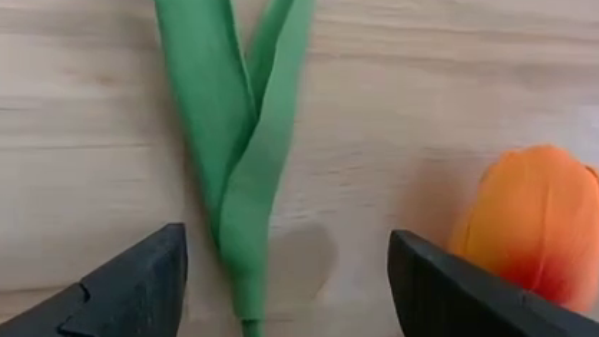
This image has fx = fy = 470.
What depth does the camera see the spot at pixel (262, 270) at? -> Roughly 4.1 inches
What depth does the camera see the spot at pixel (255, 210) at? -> Roughly 4.1 inches
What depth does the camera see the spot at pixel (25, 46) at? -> Roughly 3.6 inches
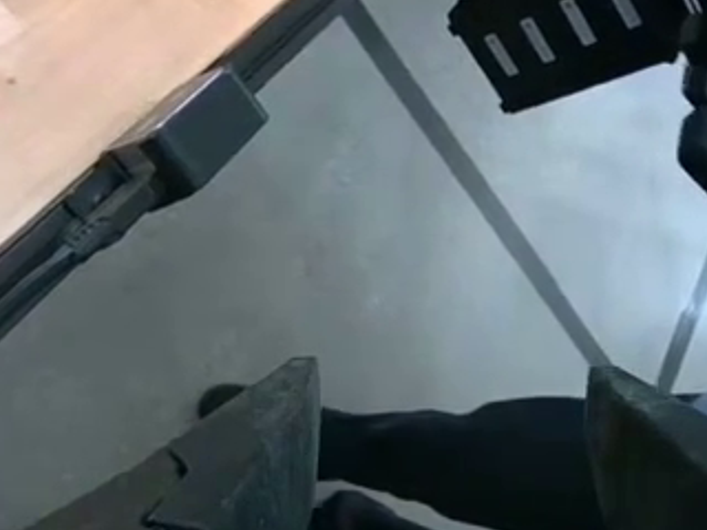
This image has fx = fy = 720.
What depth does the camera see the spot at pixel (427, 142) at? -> Roughly 63.5 inches
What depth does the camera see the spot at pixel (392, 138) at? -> Roughly 61.0 inches
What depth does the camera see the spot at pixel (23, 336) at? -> Roughly 42.4 inches
